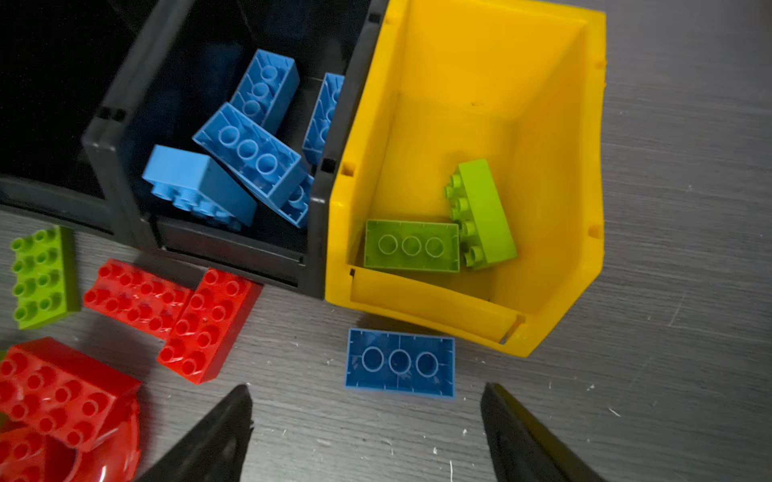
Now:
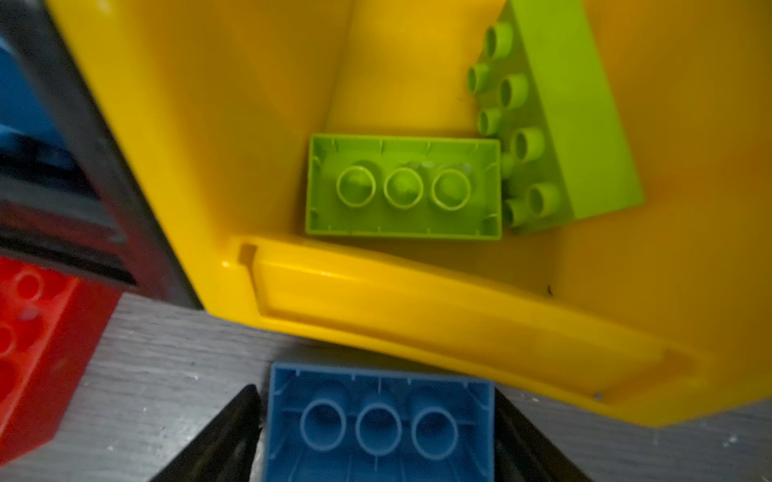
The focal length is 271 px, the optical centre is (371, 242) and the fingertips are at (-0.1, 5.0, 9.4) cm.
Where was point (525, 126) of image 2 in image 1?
[466, 220]
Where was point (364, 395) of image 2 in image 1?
[392, 344]
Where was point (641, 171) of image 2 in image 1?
[518, 242]
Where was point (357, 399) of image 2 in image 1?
[389, 346]
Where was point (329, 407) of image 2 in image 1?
[375, 350]
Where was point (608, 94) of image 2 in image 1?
[501, 208]
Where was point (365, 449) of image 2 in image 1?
[393, 371]
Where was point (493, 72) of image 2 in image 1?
[454, 192]
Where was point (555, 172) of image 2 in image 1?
[479, 241]
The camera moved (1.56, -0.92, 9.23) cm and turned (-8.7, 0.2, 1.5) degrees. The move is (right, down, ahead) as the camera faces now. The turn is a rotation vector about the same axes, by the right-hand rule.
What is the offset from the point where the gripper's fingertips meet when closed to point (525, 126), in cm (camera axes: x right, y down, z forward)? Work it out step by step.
Match in image 1: (466, 220)
Lens distortion: small
With the camera's turn undone = (466, 220) rotated by (8.7, -0.2, -1.5) degrees = (466, 175)
Parallax in x = 466 - 525 = -59 px
Pixels from centre = 466 - 371 = 95 px
Depth = (focal length * move right - pixels from centre * move ahead) / parallax = (271 * 1.56 - 95 * 9.23) / (-59) = (422.76 - 876.85) / (-59) = -454.09 / (-59) = 7.7 cm
Right of the camera ≈ 4.4 cm
Down from the camera ≈ -3.1 cm
From the fingertips = (right, down, depth) - fingertips = (4.4, -3.1, 7.7) - (-0.1, 5.0, 9.4) = (4.5, -8.1, -1.7) cm
Would the fingertips close on that exact spot? no
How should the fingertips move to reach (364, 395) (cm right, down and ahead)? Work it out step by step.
Match in image 1: (392, 344)
Lens distortion: small
With the camera's turn undone = (392, 344) rotated by (8.7, -0.2, -1.5) degrees = (392, 299)
Parallax in y = 299 - 395 = -96 px
Pixels from centre = 299 - 242 = 57 px
Depth = (focal length * move down - pixels from centre * move ahead) / parallax = (271 * (-0.92) - 57 * 9.23) / (-96) = (-249.32 - 526.11) / (-96) = -775.43 / (-96) = 8.1 cm
Right of the camera ≈ -0.2 cm
Down from the camera ≈ 4.3 cm
From the fingertips = (right, down, depth) - fingertips = (-0.2, 4.3, 8.1) - (-0.1, 5.0, 9.4) = (-0.1, -0.7, -1.3) cm
Would the fingertips close on that exact spot? maybe
